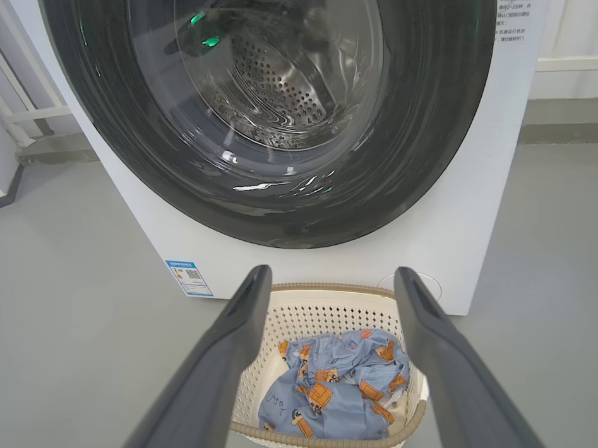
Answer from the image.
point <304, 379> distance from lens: 47.2 centimeters
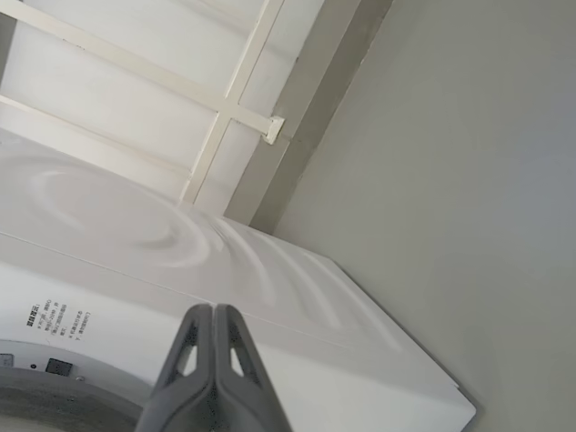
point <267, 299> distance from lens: 47.5 centimeters
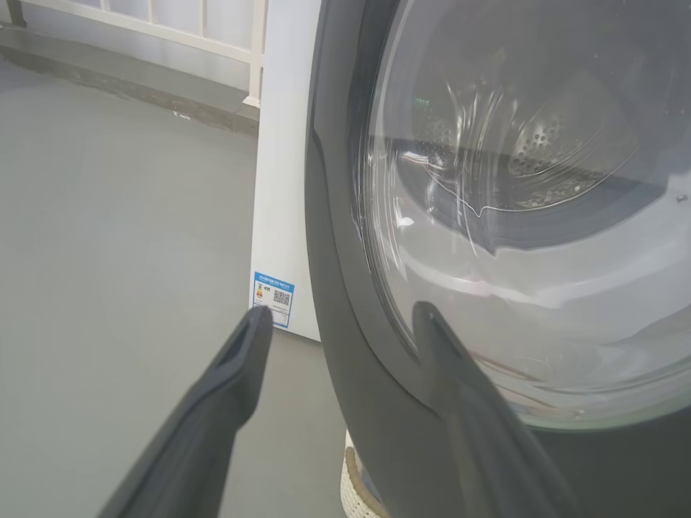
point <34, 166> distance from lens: 78.9 centimeters
